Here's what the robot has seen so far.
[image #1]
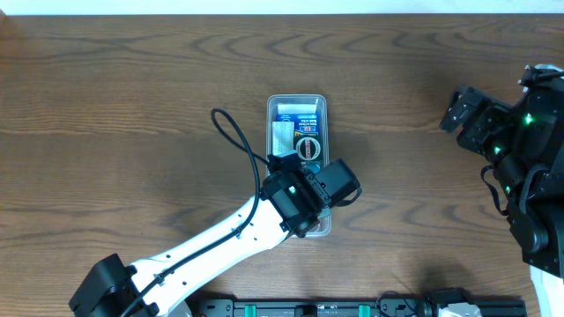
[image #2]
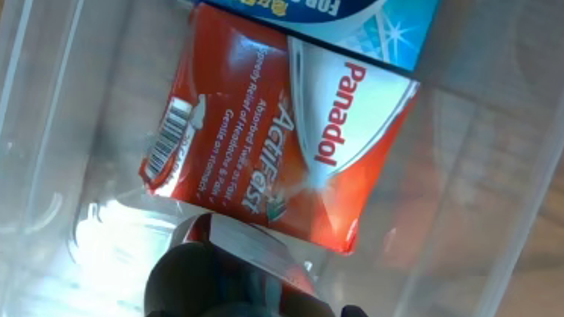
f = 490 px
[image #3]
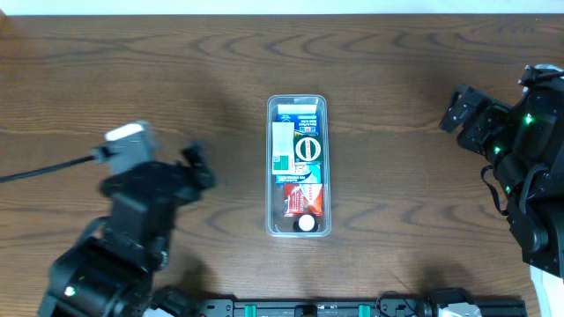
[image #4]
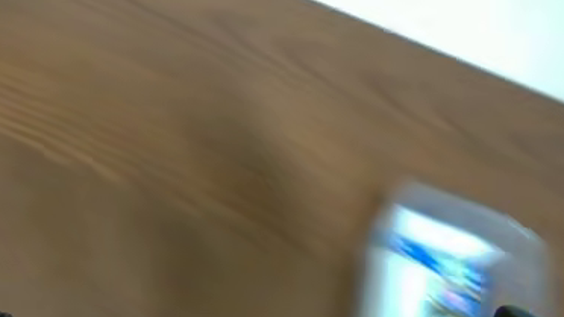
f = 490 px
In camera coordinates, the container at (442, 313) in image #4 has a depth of 42.1 cm.
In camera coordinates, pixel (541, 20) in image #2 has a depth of 22.8 cm.
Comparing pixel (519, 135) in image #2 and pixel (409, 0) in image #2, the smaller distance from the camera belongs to pixel (409, 0) in image #2.
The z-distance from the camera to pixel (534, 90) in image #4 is 69.3 cm.
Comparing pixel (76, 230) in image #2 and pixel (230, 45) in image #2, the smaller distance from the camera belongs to pixel (230, 45) in image #2.
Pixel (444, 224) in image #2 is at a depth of 23.6 cm.
